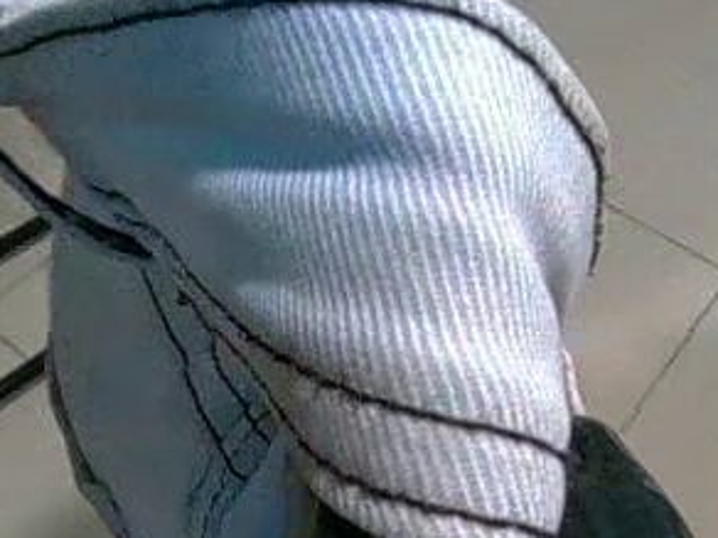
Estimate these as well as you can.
Prompt: Give me the range from the camera to point column 478, row 296. Reply in plain English.
Response: 6.5 cm from the camera.

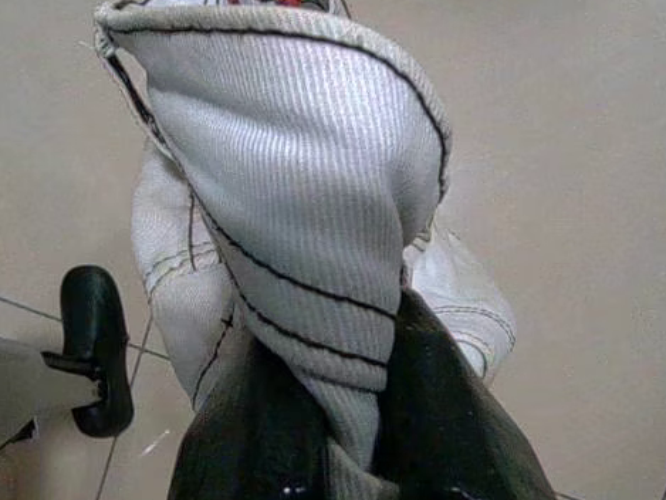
Prompt: Give me the range from the camera to point column 635, row 331. Reply in plain English.
Response: 63.2 cm from the camera.

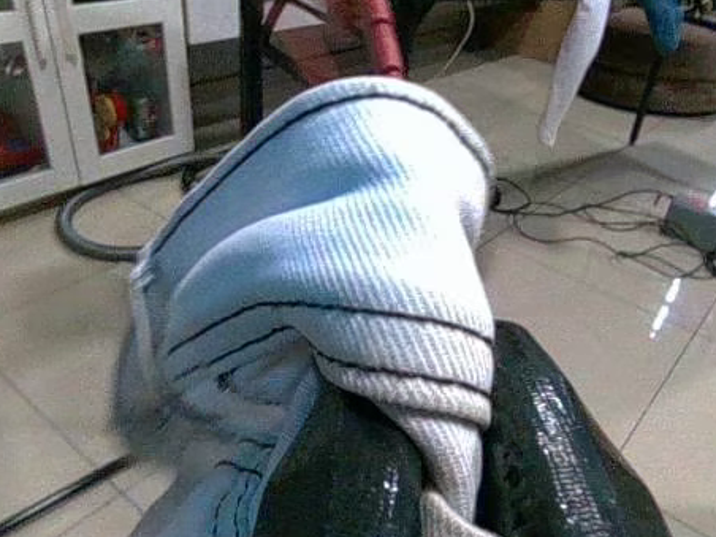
Prompt: Give me the range from the camera to point column 114, row 485. Reply in plain English.
Response: 98.2 cm from the camera.

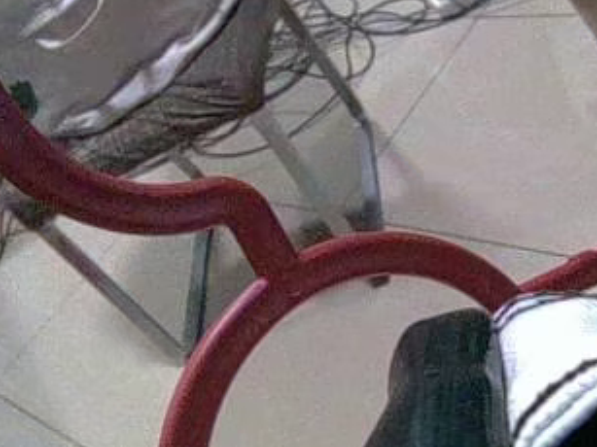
Prompt: Give me the range from the camera to point column 580, row 399. Reply in plain English.
Response: 6.1 cm from the camera.

